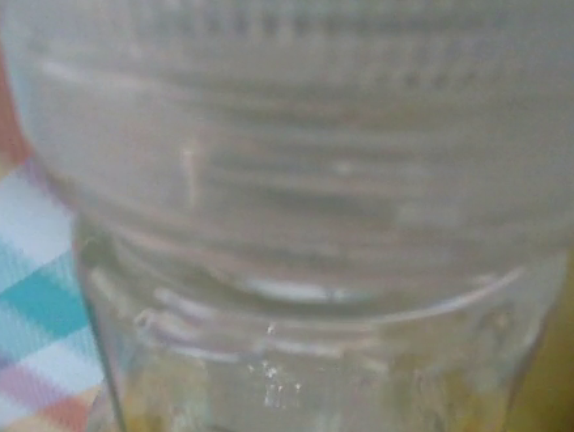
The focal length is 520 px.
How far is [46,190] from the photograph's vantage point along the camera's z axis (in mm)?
451

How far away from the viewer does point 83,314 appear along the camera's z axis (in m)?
0.559

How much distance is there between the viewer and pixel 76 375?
0.635 metres

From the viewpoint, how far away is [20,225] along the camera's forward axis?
0.478m

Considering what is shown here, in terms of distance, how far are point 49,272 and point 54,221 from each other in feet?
0.240

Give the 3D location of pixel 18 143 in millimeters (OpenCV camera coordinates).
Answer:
(-217, -59, 421)

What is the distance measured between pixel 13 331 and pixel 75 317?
90mm

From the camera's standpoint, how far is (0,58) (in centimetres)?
37.6

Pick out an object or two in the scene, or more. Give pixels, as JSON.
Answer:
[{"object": "clear plastic bottle", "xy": [310, 327]}]

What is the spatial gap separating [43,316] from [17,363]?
117 millimetres

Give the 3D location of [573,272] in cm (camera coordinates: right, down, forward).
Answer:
(19.1, 3.8, 33.7)

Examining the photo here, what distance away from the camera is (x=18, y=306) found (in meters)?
0.557

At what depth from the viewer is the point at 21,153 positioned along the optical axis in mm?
427

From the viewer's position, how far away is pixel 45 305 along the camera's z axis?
55.2cm
